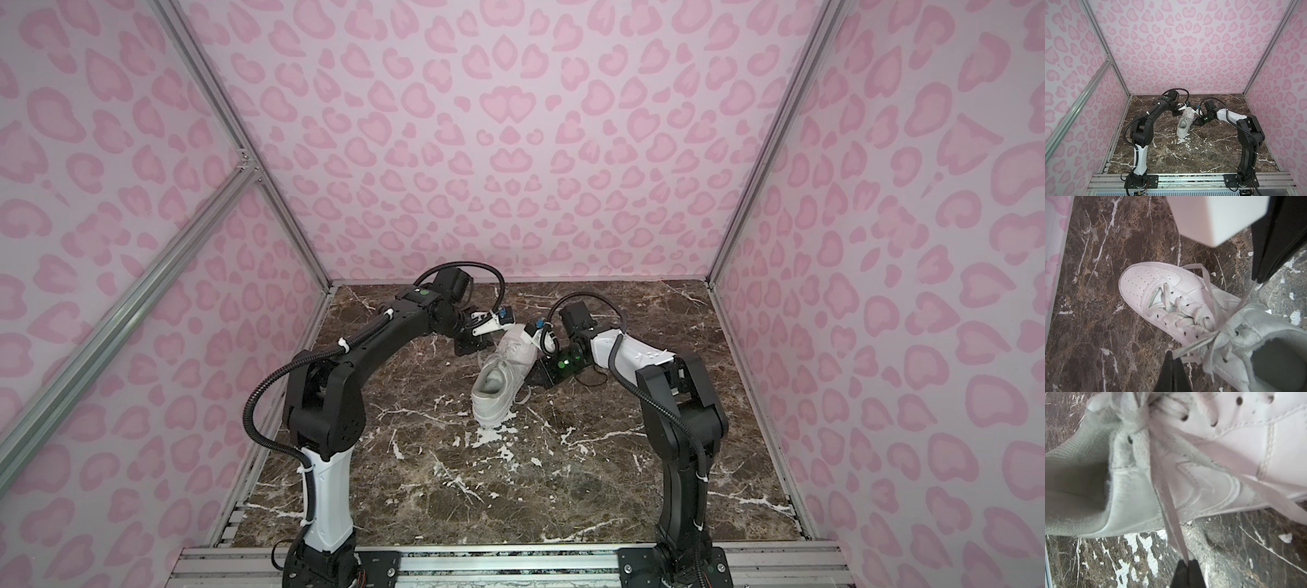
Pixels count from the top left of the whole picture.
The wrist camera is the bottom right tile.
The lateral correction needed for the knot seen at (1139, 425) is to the left.
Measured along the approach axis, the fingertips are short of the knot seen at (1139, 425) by 14 millimetres.
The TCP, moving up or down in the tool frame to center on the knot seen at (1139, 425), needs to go 69 millimetres up.
